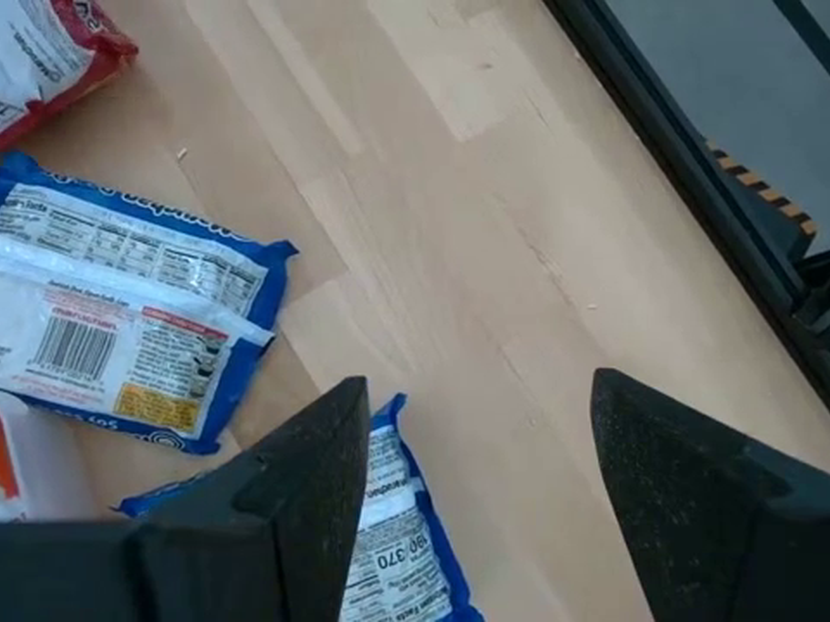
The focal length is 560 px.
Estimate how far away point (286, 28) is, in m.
0.33
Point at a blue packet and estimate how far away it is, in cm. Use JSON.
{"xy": [111, 308], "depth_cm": 24.8}
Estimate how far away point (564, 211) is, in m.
0.33
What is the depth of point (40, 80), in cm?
26.6
